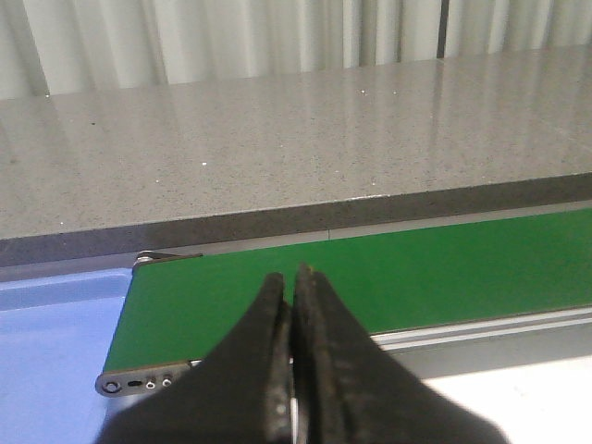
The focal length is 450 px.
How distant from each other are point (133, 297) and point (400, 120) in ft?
1.727

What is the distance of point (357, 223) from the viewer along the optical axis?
0.580 meters

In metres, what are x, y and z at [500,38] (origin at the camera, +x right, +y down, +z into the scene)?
(0.520, -0.415, 1.165)

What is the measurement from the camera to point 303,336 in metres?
0.100

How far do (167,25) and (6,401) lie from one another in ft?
2.856

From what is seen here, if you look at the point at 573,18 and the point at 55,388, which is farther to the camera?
the point at 573,18

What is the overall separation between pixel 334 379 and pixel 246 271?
0.430 metres

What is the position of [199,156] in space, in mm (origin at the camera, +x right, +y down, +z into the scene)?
(-154, -70, 715)

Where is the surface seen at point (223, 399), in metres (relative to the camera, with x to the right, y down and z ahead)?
(-0.010, 0.028, 0.064)

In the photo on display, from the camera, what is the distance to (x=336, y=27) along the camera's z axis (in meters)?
1.118

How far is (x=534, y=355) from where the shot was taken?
459 mm

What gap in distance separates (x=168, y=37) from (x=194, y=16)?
0.080m

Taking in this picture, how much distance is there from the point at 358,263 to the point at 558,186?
29.4 centimetres

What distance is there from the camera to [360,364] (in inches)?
2.93

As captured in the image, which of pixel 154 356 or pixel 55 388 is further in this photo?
pixel 55 388

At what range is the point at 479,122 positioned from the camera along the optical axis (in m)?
0.751

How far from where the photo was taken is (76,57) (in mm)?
1077

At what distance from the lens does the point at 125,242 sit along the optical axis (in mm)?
562

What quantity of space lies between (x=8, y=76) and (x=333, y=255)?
99.0 cm

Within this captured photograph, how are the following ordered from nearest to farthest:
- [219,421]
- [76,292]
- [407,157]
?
[219,421] → [76,292] → [407,157]

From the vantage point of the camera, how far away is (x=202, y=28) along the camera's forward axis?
1.099 m

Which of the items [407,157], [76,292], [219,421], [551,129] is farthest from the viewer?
[551,129]

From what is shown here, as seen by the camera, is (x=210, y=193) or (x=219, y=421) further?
(x=210, y=193)
